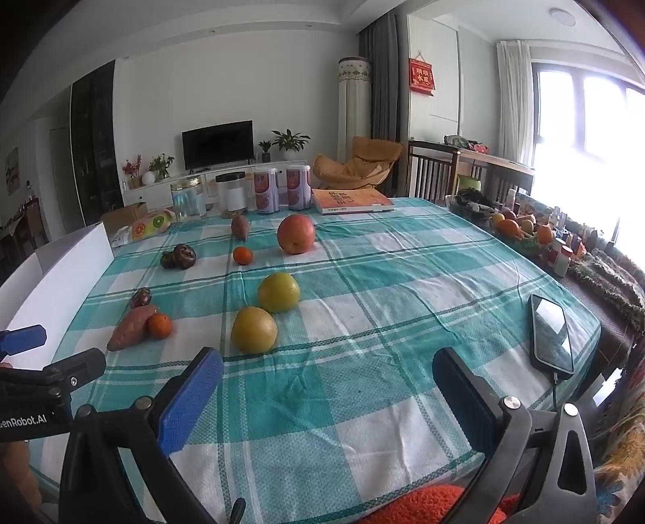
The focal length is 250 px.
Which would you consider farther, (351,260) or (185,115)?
(185,115)

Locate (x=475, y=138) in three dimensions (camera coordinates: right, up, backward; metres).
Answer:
(1.876, 1.756, -2.338)

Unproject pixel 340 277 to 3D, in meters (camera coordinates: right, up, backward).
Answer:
(0.022, 0.000, -0.375)

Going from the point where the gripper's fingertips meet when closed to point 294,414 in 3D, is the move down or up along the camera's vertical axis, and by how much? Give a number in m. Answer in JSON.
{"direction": "down", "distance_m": 0.081}

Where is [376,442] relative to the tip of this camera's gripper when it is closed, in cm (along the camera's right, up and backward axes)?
(3.9, -9.6, -3.6)

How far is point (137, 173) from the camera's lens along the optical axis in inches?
87.33

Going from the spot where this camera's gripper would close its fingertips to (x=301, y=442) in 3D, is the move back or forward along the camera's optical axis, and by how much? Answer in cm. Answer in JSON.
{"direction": "forward", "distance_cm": 3.7}

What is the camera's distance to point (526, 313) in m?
0.285

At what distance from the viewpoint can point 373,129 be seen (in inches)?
95.45

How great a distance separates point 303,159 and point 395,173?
1.121 meters

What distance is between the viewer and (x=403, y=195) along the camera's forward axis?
243.7cm

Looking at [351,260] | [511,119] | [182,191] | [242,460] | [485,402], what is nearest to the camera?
[485,402]

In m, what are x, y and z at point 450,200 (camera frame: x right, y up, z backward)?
(0.495, 0.307, -0.871)

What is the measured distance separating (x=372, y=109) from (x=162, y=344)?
297.4 cm

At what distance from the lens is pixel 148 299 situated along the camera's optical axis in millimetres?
294

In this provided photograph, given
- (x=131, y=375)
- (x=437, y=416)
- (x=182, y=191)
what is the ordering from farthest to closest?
(x=182, y=191) → (x=131, y=375) → (x=437, y=416)

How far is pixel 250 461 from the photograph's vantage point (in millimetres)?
147

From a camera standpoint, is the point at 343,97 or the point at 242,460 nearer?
the point at 242,460

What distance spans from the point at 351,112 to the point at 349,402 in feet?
9.649

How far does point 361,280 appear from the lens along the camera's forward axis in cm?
36.8

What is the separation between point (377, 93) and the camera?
2.161 m

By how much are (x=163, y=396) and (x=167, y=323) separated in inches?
9.19

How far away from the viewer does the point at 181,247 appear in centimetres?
39.0

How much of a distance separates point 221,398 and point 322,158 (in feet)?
7.320

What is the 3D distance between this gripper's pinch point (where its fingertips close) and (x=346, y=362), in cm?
12.2

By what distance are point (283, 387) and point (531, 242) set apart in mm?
776

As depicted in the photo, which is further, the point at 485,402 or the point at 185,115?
the point at 185,115
